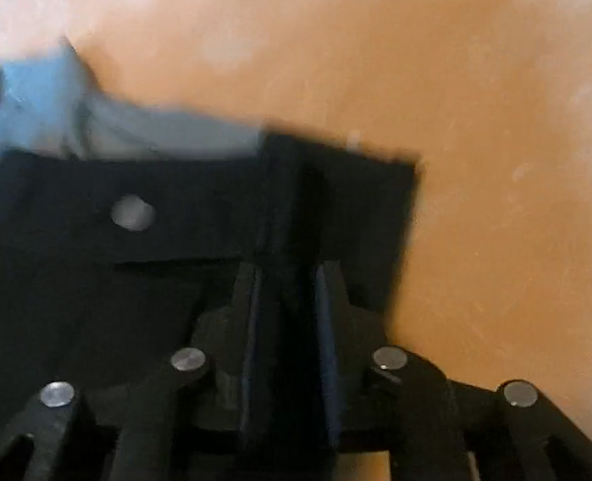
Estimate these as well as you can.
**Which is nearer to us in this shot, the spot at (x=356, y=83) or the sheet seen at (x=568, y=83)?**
sheet seen at (x=568, y=83)

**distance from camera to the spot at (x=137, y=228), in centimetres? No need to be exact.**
15

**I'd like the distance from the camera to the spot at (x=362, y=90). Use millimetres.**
155

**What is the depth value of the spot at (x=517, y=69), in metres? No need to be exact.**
0.13

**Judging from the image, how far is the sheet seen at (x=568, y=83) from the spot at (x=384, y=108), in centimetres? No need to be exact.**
7

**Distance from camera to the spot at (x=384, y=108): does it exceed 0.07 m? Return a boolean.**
true

